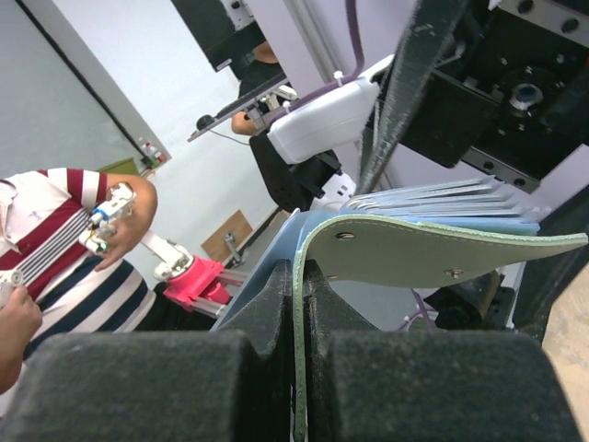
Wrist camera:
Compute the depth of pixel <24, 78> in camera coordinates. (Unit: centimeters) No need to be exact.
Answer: 219 centimeters.
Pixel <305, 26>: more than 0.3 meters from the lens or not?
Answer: Yes.
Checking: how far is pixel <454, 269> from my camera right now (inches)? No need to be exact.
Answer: 6 inches.
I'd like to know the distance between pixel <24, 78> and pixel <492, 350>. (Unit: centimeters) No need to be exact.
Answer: 290 centimeters.
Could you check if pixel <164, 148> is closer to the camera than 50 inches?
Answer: No.
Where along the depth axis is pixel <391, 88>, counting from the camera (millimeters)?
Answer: 172 millimeters.
